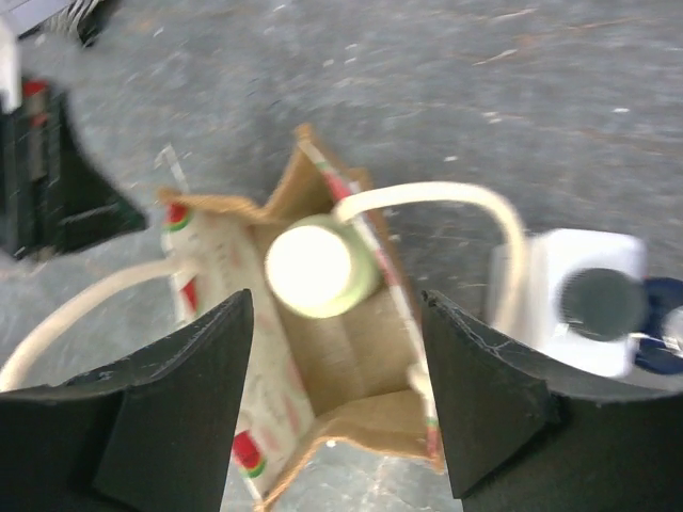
From the camera's point of view, is point 450,214 or the spot at 582,309 farther away?
Answer:
Probably point 450,214.
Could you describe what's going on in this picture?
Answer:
Two black gripper fingers reach in from the bottom of the view, over an open brown paper bag with pale handles and a red, green and white pattern on its outside. A round, pale greenish-white object sits inside the bag. The bag rests on a scuffed grey surface, with a black object to the left and a white item with a dark round part to the right.
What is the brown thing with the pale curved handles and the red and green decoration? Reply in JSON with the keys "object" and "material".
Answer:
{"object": "gift or shopping bag", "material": "paper"}
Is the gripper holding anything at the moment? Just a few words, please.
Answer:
No, nothing between its fingers.
distance camera point 428,224
(Unit: centimetres) No need to be exact.
Answer:
It's roughly 39 cm from the lens.
